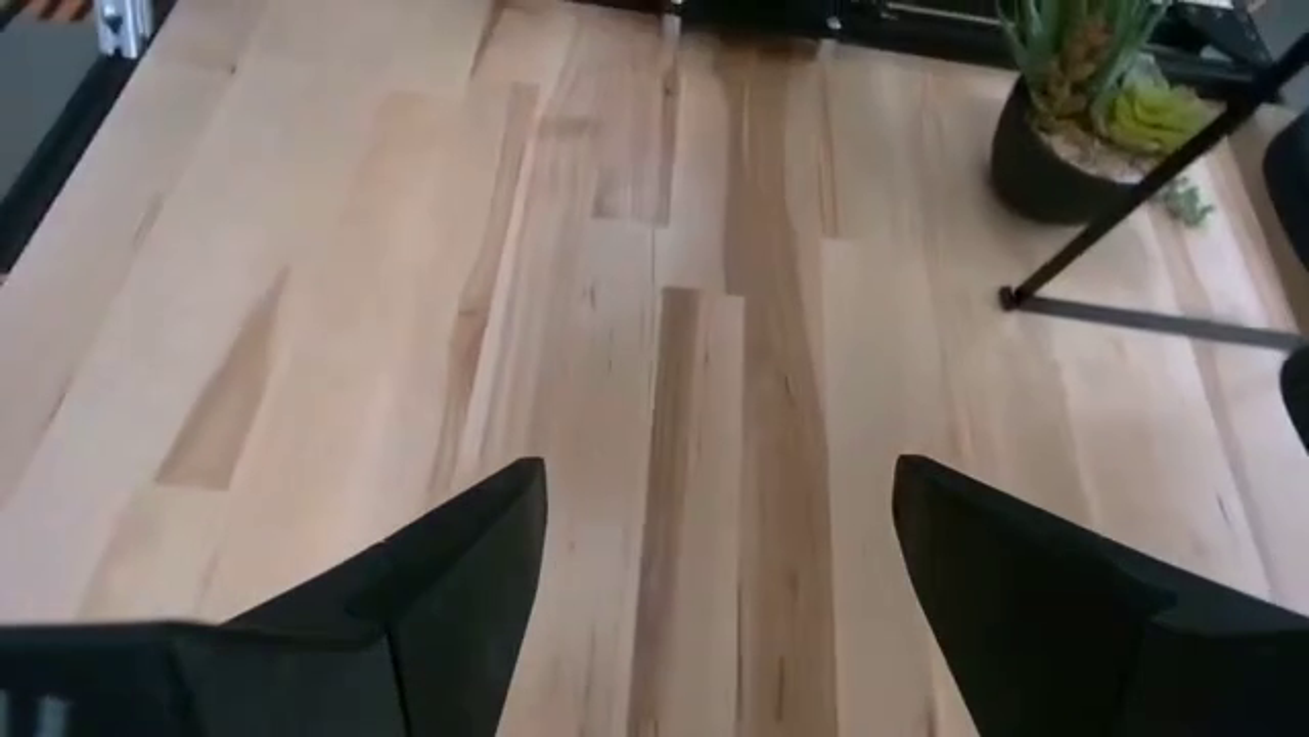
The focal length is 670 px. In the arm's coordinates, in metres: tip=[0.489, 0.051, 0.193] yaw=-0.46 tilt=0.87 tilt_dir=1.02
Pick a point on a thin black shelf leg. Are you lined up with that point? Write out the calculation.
Thin black shelf leg: at (1148, 320)
Going straight down, the gripper lands at: (644, 634)
Error right in the image ~ 0.291 m
Error up in the image ~ 0.173 m
Image right, in the arm's axes = (cos(yaw), sin(yaw)) = (cos(-0.46), sin(-0.46)) = (0.896, -0.444)
Image up, in the arm's axes = (-sin(yaw), cos(yaw)) = (0.444, 0.896)
Move = error right * image right + error up * image up = 0.291 * (0.896, -0.444) + 0.173 * (0.444, 0.896) = (0.338, 0.026) m
Goal = tip + move = (0.489, 0.051) + (0.338, 0.026) = (0.827, 0.077) m
Length of the move = sqrt(0.338**2 + 0.026**2) = 0.339 m
Lined up (within 0.02 m)? 0.339 >= 0.02, so no
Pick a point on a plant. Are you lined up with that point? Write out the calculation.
Plant: at (1064, 113)
Going straight down, the gripper lands at: (644, 634)
Error right in the image ~ 0.220 m
Error up in the image ~ 0.261 m
Image right, in the arm's axes = (cos(yaw), sin(yaw)) = (cos(-0.46), sin(-0.46)) = (0.896, -0.444)
Image up, in the arm's axes = (-sin(yaw), cos(yaw)) = (0.444, 0.896)
Move = error right * image right + error up * image up = 0.220 * (0.896, -0.444) + 0.261 * (0.444, 0.896) = (0.313, 0.136) m
Goal = tip + move = (0.489, 0.051) + (0.313, 0.136) = (0.802, 0.187) m
Length of the move = sqrt(0.313**2 + 0.136**2) = 0.341 m
Lined up (within 0.02 m)? 0.341 >= 0.02, so no
